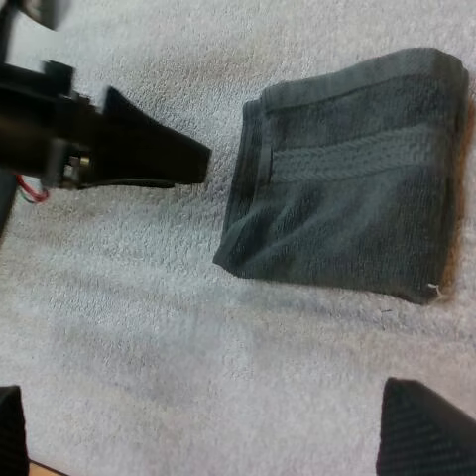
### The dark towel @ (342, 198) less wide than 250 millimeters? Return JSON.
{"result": true}

